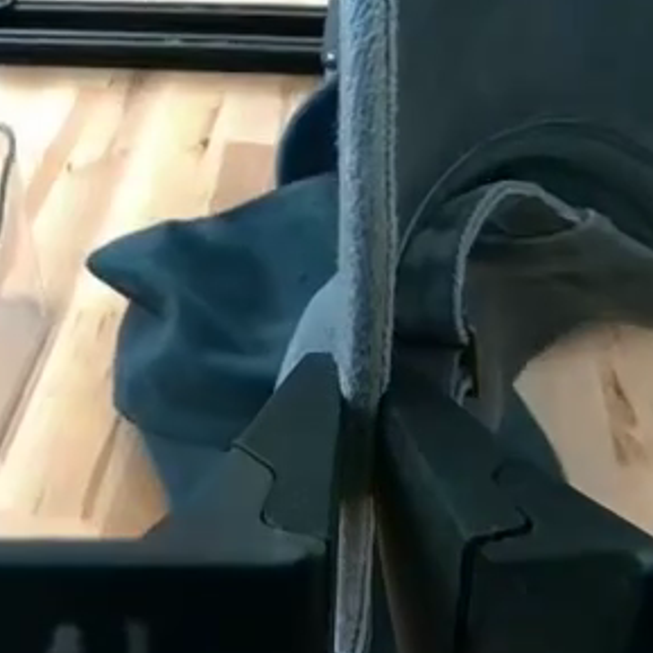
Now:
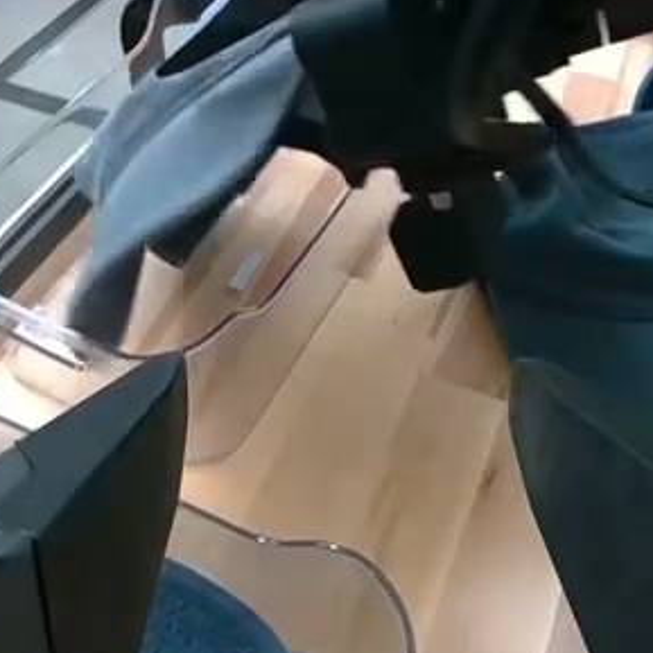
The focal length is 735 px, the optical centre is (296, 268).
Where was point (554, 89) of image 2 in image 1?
[214, 168]
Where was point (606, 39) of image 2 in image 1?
moved
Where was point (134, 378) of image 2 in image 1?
on the gripper
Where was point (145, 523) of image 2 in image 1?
on the gripper
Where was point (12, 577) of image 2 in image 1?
on the gripper
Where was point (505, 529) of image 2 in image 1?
out of view
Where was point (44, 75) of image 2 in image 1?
out of view
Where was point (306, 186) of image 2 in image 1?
out of view
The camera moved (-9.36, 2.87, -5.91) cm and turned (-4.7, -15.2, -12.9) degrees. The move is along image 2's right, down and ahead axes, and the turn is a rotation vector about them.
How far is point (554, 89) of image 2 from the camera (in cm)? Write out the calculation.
Same point in image 1: (214, 168)
Lens distortion: small
Corrected for the turn = (214, 168) rotated by (4.7, 15.2, 12.9) degrees = (441, 111)
Shift in x = 441 − 554 = -113 px
Pixels from centre = 441 − 296 = 145 px
Depth = (focal length × move right − pixels from centre × move ahead) ÷ shift = (735 × (-9.36) − 145 × (-5.91)) ÷ (-113) = (-6879.6 − (-856.95)) ÷ (-113) = -6022.65 ÷ (-113) = 53.3 cm
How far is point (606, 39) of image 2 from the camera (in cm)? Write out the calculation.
Same point in image 1: it moved, so can't triangulate
Depth by eye ≈ 21.7 cm
